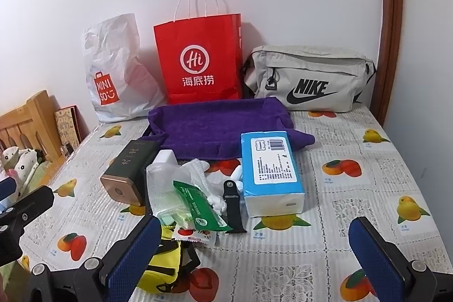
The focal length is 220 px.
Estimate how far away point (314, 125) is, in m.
0.561
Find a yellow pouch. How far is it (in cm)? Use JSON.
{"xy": [162, 262], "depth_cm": 25.8}
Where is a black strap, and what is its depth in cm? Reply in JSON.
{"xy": [233, 207], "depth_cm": 33.8}
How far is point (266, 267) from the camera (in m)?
0.273
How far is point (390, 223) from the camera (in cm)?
31.1
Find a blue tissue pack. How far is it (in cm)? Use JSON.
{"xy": [272, 169], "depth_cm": 34.5}
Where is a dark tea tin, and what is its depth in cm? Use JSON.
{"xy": [128, 169], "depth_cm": 34.5}
